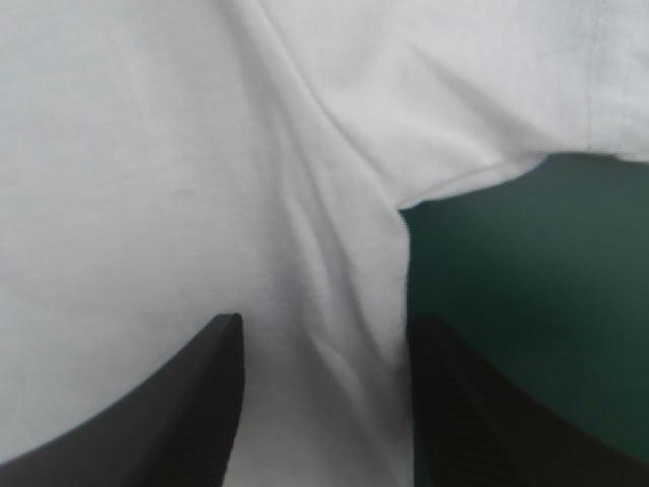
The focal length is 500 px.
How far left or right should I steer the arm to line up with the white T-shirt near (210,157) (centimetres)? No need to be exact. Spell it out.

Left: three centimetres

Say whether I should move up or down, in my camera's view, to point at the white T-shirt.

Up

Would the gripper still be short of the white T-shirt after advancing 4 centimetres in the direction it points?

No

